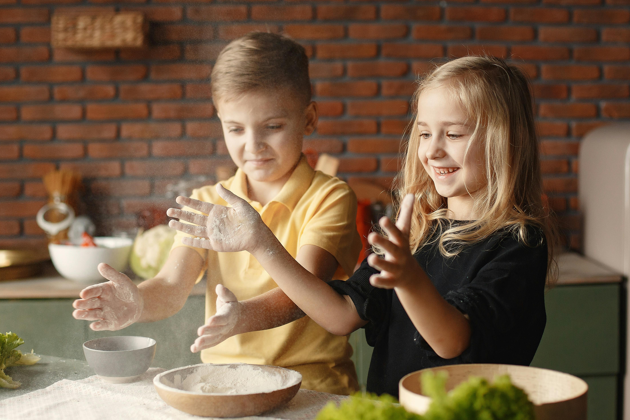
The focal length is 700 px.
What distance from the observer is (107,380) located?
109 centimetres

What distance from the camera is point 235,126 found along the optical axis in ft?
4.08

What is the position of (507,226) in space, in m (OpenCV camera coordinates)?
(0.31, 0.03, 1.12)

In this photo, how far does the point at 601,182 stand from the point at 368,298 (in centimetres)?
141

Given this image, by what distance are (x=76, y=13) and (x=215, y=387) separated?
1.95 m

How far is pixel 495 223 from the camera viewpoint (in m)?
1.13

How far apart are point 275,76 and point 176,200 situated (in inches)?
12.8

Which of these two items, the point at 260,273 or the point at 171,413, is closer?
the point at 171,413

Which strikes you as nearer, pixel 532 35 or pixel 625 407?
pixel 625 407

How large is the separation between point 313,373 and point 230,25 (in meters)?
1.61

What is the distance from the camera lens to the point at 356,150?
8.46 feet

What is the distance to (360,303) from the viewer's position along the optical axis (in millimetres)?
1178

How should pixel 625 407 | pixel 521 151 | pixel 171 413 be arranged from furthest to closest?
pixel 625 407 → pixel 521 151 → pixel 171 413

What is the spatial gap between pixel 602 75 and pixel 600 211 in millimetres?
606

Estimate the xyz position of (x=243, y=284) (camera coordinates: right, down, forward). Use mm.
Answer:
(-135, 142, 1314)

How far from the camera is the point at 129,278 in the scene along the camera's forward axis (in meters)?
1.31

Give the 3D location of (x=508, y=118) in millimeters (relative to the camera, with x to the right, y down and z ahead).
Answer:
(321, -152, 1155)

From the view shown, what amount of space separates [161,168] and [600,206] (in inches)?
60.1

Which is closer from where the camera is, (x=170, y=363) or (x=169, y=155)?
(x=170, y=363)

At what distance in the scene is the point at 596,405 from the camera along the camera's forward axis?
6.97ft

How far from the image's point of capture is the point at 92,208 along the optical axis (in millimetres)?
2553

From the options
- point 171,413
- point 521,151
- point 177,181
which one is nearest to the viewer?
point 171,413

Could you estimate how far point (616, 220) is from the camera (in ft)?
7.08
